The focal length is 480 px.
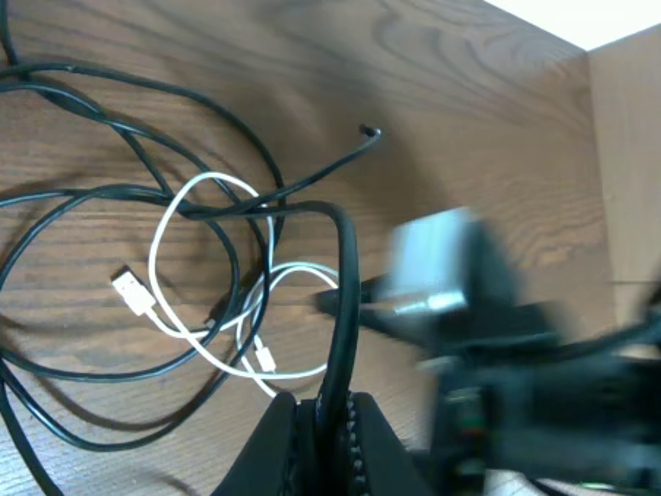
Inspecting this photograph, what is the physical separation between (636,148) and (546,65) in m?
0.223

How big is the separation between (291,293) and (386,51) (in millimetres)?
267

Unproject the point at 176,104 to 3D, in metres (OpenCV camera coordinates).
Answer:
(-0.105, -0.098, 0.323)

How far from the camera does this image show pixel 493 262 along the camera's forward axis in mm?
168

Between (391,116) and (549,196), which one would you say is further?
(549,196)

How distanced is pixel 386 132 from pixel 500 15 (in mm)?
320

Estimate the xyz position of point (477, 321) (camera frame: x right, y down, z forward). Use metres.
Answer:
(0.047, 0.023, 0.152)

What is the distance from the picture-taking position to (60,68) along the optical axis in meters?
0.274

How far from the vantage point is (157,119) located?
0.313 m

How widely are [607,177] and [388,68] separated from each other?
1.816 ft

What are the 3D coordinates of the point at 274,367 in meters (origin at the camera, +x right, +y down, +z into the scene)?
(-0.043, 0.090, 0.357)

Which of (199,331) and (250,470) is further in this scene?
(199,331)

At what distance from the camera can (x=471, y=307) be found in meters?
0.151

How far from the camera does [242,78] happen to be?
360mm

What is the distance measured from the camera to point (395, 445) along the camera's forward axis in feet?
0.233

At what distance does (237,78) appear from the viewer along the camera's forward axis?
1.173ft

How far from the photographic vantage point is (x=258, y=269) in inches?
14.00

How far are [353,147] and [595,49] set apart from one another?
2.111ft

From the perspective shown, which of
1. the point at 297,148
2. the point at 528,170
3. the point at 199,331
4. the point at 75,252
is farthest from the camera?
the point at 528,170

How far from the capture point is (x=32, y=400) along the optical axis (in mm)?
252

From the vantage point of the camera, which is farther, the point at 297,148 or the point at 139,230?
the point at 297,148

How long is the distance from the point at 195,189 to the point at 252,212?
44 mm

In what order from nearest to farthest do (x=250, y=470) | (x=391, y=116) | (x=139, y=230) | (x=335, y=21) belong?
(x=250, y=470) → (x=139, y=230) → (x=335, y=21) → (x=391, y=116)
